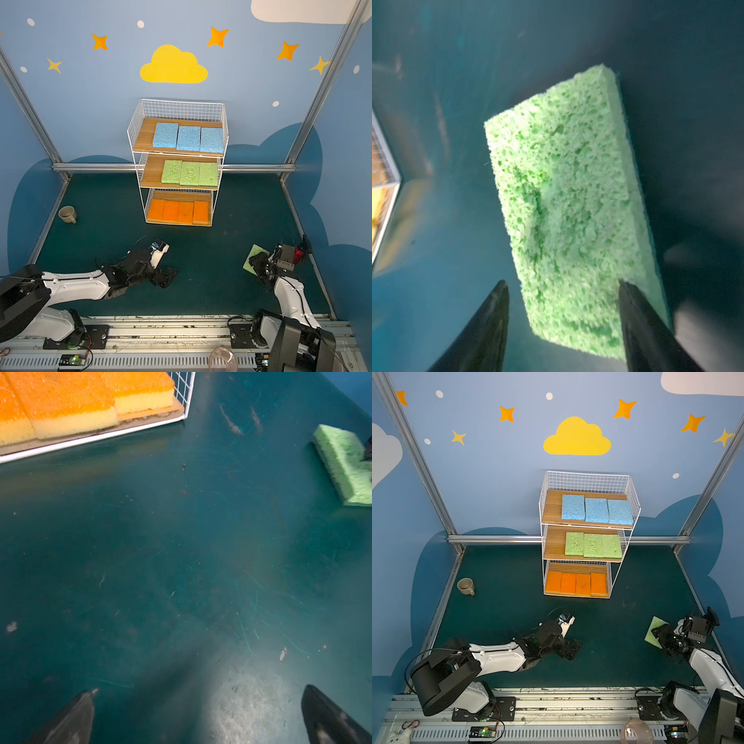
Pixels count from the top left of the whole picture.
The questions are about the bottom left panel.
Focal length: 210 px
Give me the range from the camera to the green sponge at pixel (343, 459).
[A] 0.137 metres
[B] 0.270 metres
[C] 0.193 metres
[B]
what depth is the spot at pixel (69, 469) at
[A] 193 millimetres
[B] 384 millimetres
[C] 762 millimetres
[A]
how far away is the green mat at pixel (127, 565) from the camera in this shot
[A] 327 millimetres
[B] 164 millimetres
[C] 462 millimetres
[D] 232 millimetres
[B]
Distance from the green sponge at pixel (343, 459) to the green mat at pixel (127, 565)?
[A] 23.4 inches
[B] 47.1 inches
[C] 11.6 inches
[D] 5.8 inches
[C]
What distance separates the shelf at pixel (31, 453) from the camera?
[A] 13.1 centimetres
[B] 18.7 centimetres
[B]
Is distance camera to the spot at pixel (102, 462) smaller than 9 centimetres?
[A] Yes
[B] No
[B]
